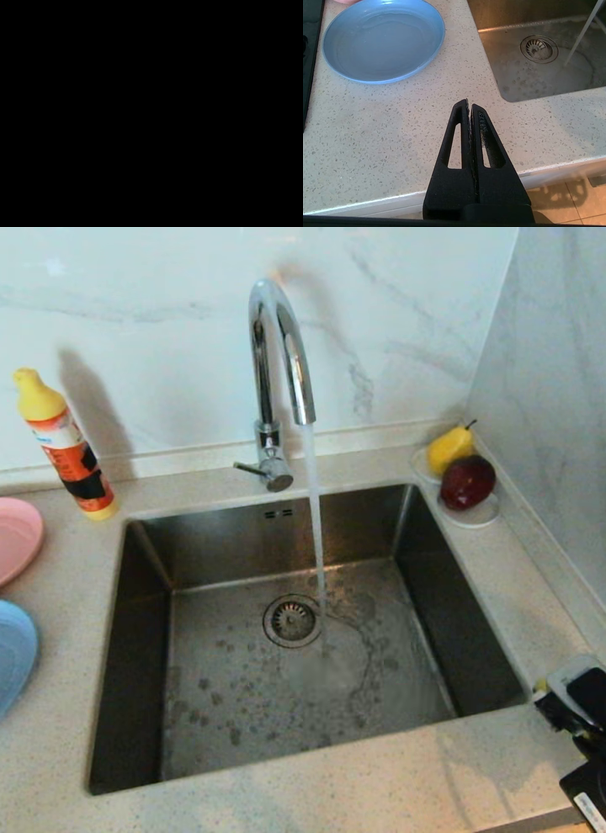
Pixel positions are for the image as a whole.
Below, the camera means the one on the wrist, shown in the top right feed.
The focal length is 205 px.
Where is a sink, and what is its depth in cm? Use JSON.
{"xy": [560, 76], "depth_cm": 56.5}
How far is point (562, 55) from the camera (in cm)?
59.7
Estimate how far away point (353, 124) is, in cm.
28.9
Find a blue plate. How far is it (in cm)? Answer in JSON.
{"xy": [383, 41], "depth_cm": 36.5}
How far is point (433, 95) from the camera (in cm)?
30.5
